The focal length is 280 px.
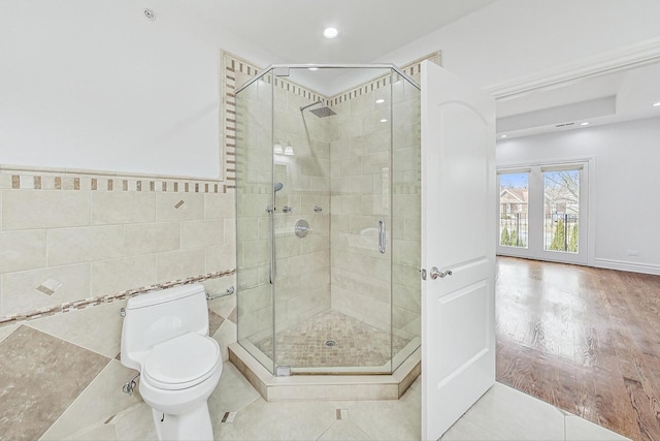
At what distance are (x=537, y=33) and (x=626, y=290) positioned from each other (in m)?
3.99

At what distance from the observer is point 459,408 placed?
1.62m

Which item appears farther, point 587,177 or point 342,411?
point 587,177

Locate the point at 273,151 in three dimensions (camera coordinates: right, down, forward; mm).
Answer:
(-455, -559, 2281)

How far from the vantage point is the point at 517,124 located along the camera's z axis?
5180 millimetres

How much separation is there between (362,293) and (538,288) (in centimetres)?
289

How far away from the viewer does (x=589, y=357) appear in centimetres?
221

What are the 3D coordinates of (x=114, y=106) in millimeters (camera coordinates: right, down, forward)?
(-1254, -662, 1646)

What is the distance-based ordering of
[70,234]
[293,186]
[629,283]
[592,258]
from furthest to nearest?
[592,258], [629,283], [293,186], [70,234]

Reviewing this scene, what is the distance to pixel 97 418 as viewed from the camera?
159 centimetres

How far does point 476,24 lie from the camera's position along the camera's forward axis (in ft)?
6.45

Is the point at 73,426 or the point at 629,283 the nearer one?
the point at 73,426

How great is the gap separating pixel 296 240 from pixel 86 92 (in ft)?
5.53

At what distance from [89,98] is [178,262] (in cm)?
107

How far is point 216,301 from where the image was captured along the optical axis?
2.12 meters

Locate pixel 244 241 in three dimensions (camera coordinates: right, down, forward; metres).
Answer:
(-0.68, 0.17, 2.27)

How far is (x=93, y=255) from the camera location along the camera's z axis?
1576 mm

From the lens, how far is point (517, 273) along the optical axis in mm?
4766

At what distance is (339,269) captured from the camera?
2.81m

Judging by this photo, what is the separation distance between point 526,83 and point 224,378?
111 inches

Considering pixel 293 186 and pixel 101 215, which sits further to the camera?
pixel 293 186

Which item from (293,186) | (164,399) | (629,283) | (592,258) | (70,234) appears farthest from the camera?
(592,258)

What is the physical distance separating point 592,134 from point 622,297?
3.10 metres
